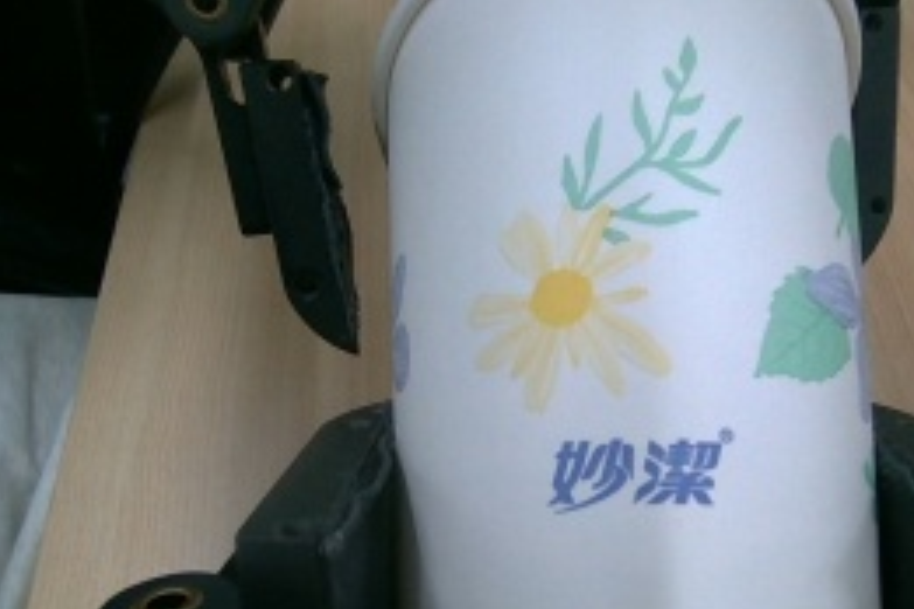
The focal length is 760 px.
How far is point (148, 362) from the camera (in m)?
0.26
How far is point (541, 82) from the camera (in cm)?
7.2
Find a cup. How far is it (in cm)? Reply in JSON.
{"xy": [639, 582], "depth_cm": 6.9}
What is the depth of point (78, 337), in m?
0.29
